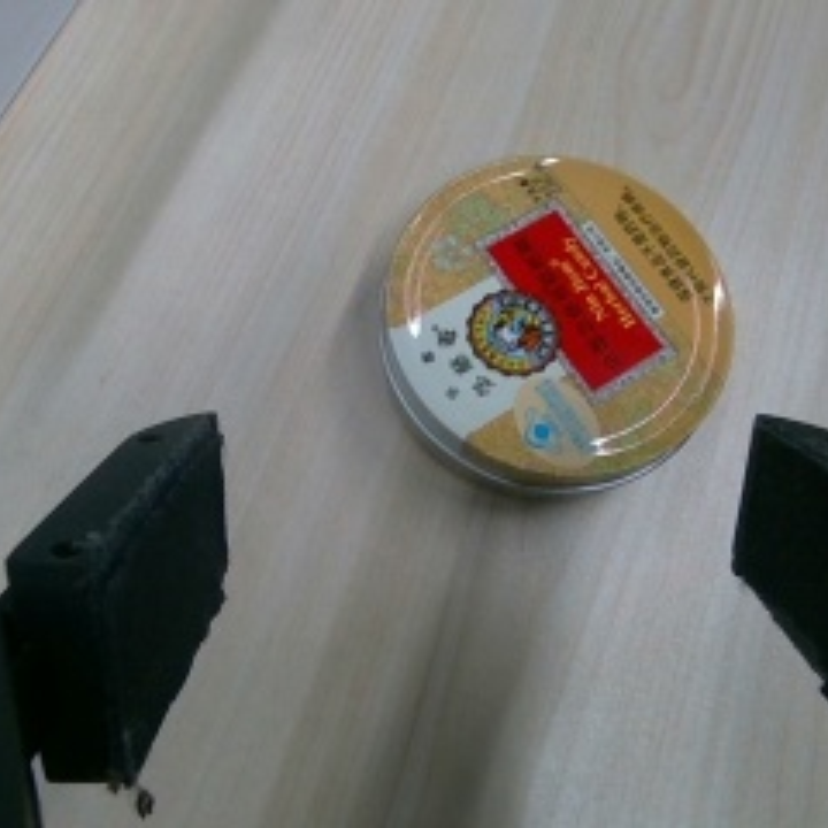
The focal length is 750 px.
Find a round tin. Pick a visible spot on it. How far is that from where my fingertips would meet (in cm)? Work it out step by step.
Where the fingertips would meet: pixel (481, 464), depth ≈ 11.4 cm
Round tin: pixel (557, 319), depth ≈ 14.7 cm
Ahead = object depth - fingertip depth = 14.7 - 11.4 = 3.3 cm
Right of the fingertips ≈ 1.8 cm
Down from the fingertips ≈ -2.6 cm
Distance = sqrt(ahead^2 + right^2 + down^2) = sqrt(3.3^2 + 1.8^2 + (-2.6)^2) = 4.6 cm
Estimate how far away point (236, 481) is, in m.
0.156
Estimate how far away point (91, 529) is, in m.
0.071
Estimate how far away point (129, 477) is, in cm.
8.0
